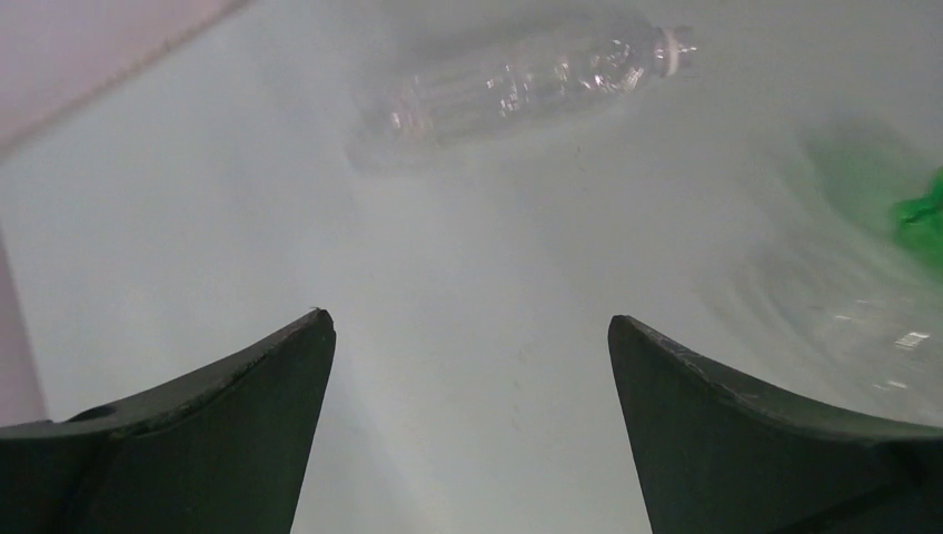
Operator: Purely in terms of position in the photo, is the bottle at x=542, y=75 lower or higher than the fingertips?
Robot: Higher.
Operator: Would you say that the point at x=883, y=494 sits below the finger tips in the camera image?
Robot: Yes.
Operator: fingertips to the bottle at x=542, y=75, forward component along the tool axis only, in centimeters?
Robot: Around 26.9 centimeters.
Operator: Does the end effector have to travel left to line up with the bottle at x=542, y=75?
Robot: No.
